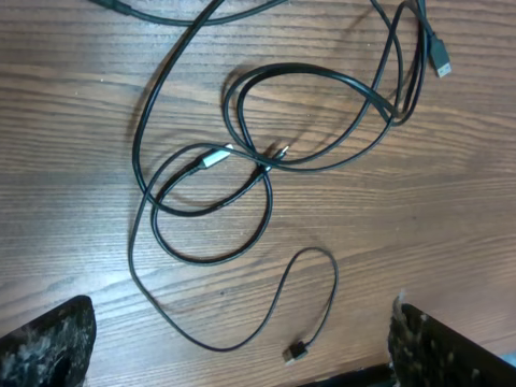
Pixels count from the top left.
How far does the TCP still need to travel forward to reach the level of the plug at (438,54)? 11.0 in.
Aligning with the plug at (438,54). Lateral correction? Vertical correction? Right 7.0 in / up 1.9 in.
